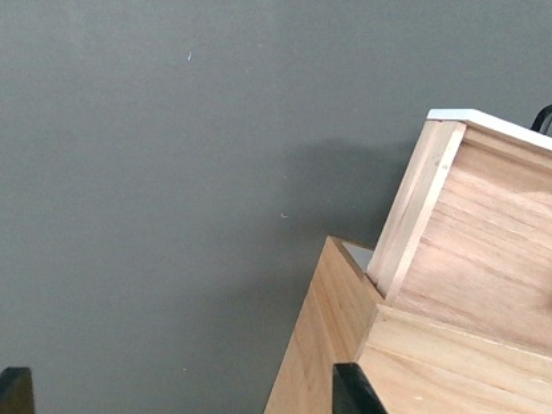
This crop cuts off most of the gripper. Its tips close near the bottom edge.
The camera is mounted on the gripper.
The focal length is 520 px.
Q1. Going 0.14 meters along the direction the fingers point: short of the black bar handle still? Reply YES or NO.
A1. YES

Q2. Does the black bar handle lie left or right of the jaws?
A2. right

